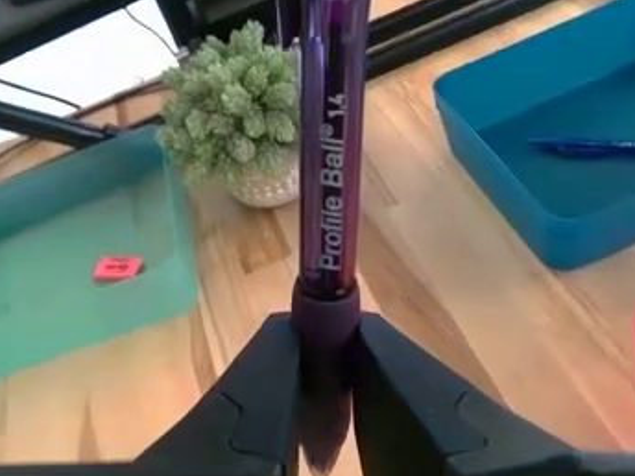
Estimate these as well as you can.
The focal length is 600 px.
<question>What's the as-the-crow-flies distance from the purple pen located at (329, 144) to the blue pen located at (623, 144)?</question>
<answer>Approximately 47.2 cm.</answer>
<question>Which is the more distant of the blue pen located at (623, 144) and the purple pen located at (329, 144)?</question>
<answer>The blue pen.</answer>
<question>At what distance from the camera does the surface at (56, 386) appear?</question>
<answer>Approximately 47.6 cm.</answer>
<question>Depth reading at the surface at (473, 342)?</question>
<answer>Approximately 42.0 cm.</answer>
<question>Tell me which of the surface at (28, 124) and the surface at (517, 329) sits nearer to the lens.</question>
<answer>The surface at (517, 329).</answer>
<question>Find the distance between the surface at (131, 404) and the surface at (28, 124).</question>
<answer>Approximately 28.4 cm.</answer>
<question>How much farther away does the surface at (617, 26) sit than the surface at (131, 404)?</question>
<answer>Approximately 8.2 cm.</answer>
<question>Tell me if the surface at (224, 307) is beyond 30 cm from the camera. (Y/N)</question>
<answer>Y.</answer>
